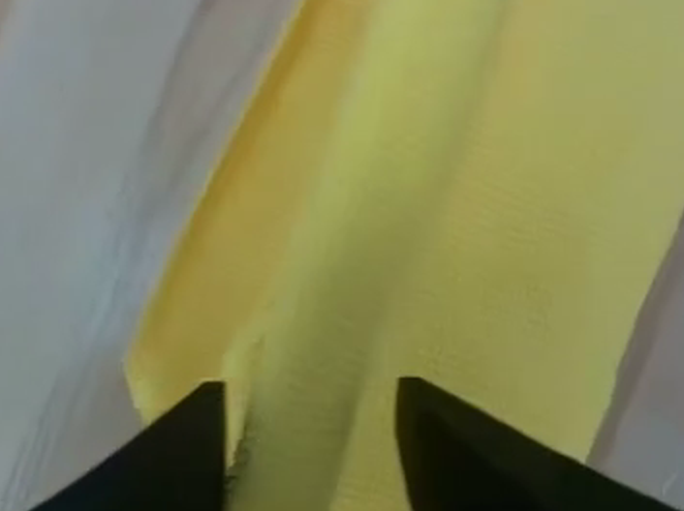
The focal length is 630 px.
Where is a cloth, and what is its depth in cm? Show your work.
Location: (431, 227)
Edges: (224, 157), (635, 319)
Apparent size = √((635 − 224)² + (319 − 157)²) = 442 px
Actual size ≈ 10.2 cm
Depth = focal length × actual size ÷ apparent size = 630 × 10.2 ÷ 442 = 14.5 cm
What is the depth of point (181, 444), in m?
0.078
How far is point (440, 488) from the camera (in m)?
0.084
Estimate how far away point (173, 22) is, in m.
0.152
